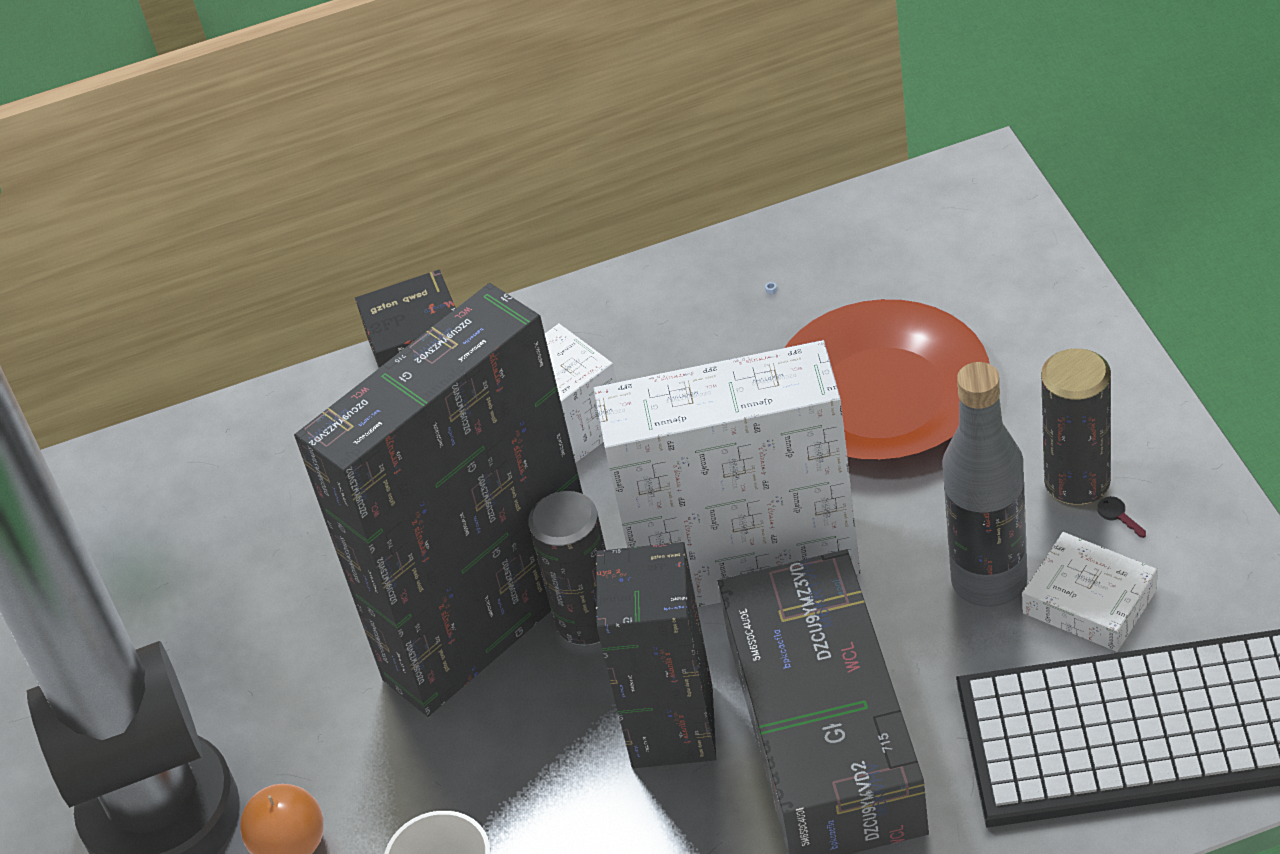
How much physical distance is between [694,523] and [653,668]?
0.154 meters

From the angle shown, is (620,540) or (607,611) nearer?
(607,611)

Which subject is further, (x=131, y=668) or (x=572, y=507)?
(x=572, y=507)

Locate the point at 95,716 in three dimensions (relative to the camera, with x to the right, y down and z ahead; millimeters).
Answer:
(-384, 204, 1760)

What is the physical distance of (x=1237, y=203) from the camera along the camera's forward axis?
11.583ft

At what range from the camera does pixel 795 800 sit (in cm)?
176.3

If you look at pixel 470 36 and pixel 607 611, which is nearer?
pixel 607 611

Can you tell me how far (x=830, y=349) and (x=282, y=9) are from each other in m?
2.228

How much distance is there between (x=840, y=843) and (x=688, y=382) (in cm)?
35.6

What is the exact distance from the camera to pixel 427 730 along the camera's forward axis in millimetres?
1939

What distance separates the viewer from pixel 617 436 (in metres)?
1.837

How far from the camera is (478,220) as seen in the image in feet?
8.546

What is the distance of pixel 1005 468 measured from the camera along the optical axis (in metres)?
1.838

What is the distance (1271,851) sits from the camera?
283.2 cm

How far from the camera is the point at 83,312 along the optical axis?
252.1 cm

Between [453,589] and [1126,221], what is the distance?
6.201 feet

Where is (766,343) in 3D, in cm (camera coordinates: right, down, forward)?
(11.0, -7.3, 216.7)
